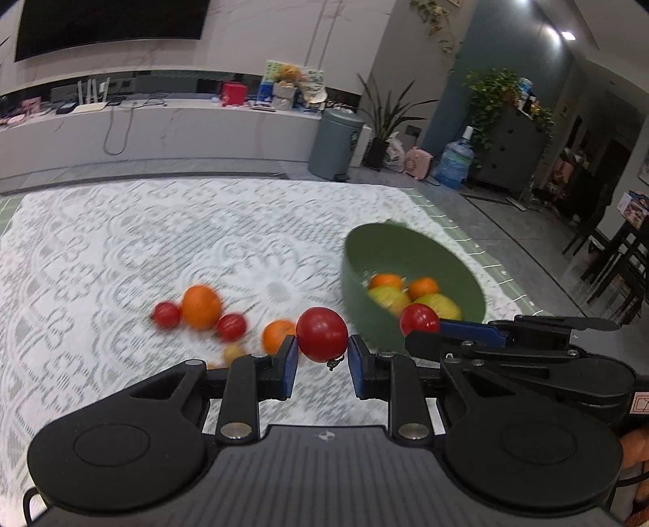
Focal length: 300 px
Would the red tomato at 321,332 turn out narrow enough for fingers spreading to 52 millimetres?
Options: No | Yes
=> Yes
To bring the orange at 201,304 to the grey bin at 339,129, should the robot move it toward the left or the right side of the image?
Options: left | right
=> right
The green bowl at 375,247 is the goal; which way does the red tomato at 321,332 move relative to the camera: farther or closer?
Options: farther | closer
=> farther
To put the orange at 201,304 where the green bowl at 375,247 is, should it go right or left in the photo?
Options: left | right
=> right
